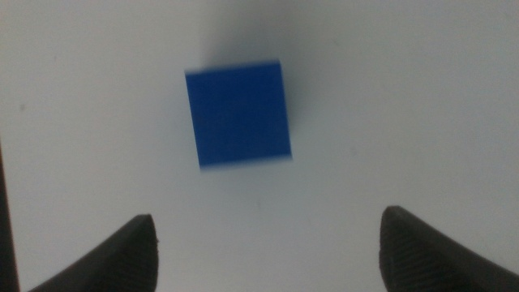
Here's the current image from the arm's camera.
In the wrist view, how should the gripper be shifted to sit in line with the blue cube at <237, 94>? Say it as you would aloud.
Left: sixteen millimetres, up: twenty-seven millimetres.
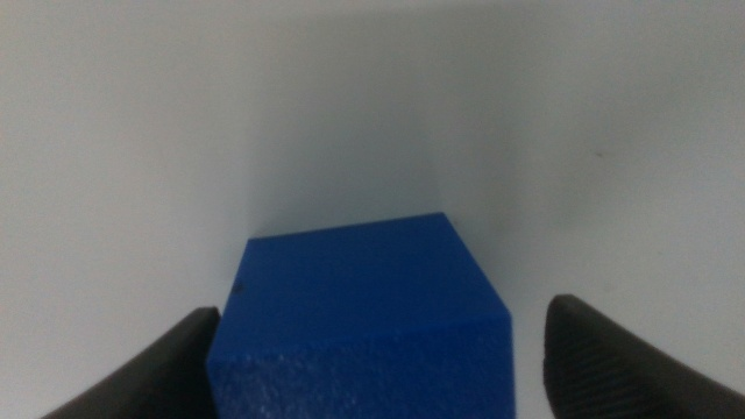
In the wrist view, how should the gripper be shifted to sit in line with the blue cube at <366, 329>? Say it as you would aloud.
Left: six millimetres, up: eighteen millimetres.
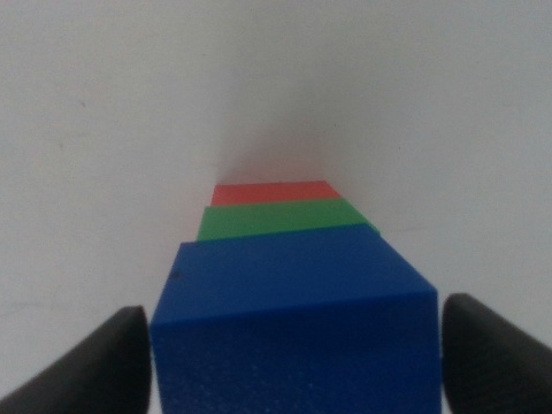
In the wrist view, how should the gripper be shifted to sit in line with the blue cube at <294, 320>? Say it as you would aloud.
Left: three millimetres, up: thirteen millimetres.
